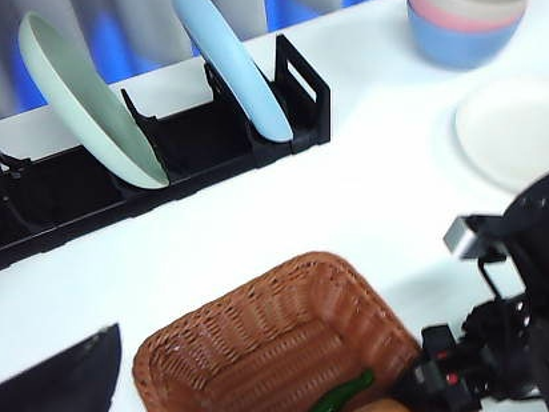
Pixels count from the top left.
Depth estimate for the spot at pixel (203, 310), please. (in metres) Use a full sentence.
The z-distance from the camera to the spot at pixel (203, 310) is 0.494 m.
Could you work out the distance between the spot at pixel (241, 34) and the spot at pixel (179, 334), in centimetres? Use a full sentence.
A string stretched from the spot at pixel (241, 34) to the spot at pixel (179, 334) would measure 49.7 cm.
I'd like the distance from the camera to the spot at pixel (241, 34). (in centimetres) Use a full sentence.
The z-distance from the camera to the spot at pixel (241, 34) is 84.9 cm.
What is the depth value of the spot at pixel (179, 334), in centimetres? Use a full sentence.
The spot at pixel (179, 334) appears at a camera distance of 48.7 cm.
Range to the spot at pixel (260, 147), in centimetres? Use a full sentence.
The spot at pixel (260, 147) lies at roughly 67.1 cm from the camera.
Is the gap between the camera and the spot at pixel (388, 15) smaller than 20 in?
no
